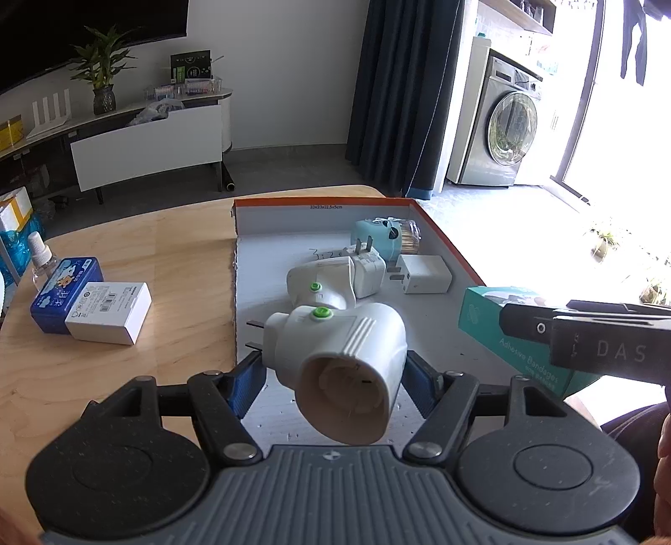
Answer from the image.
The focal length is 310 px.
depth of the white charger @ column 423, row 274 Its depth is about 30.2cm.
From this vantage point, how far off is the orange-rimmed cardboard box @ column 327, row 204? About 36.2cm.
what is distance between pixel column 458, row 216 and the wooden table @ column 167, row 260 That's roughly 133.0cm.
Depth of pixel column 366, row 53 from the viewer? Looks like 120.9cm.
